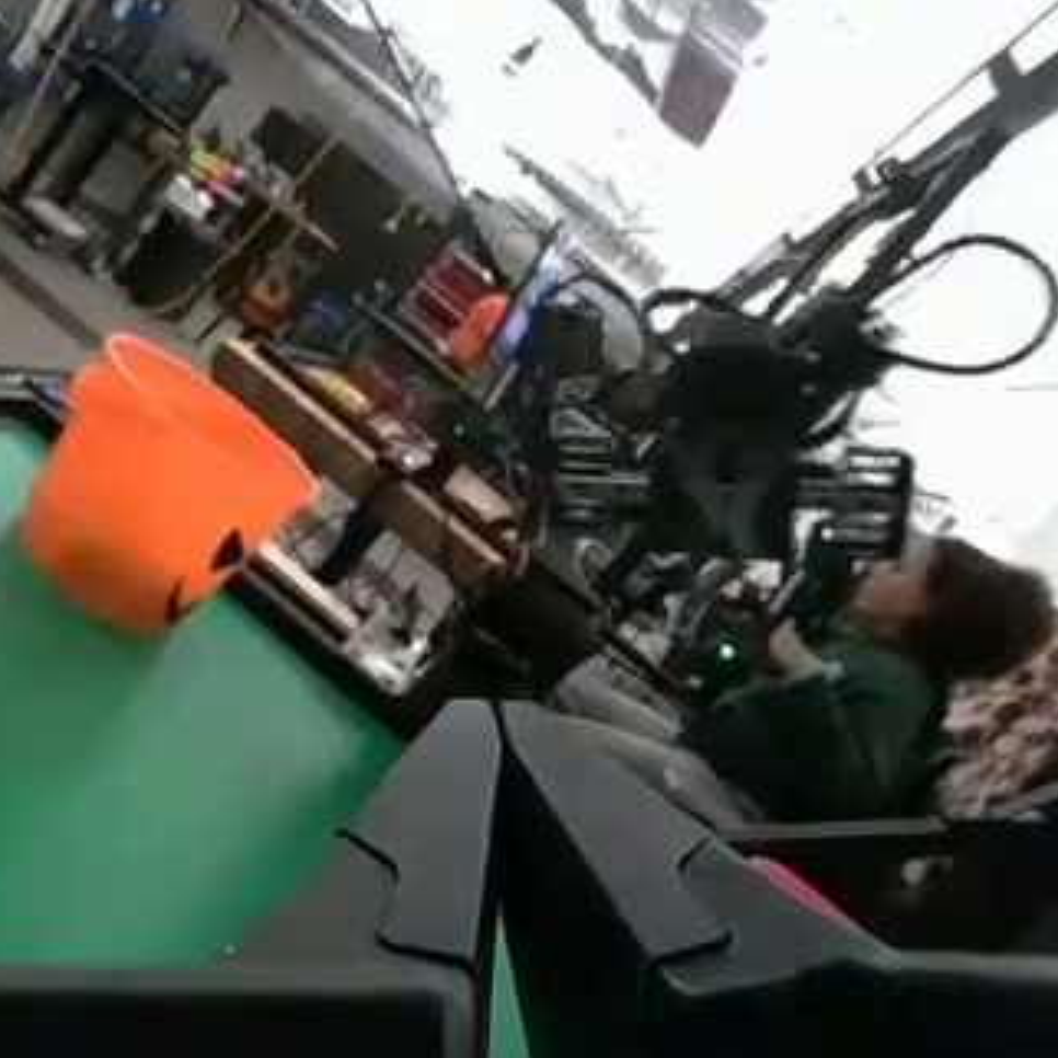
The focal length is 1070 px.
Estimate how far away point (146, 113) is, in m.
5.264
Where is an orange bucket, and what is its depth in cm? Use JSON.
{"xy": [172, 484], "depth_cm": 54.1}
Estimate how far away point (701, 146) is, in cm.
476.9
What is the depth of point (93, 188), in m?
5.410
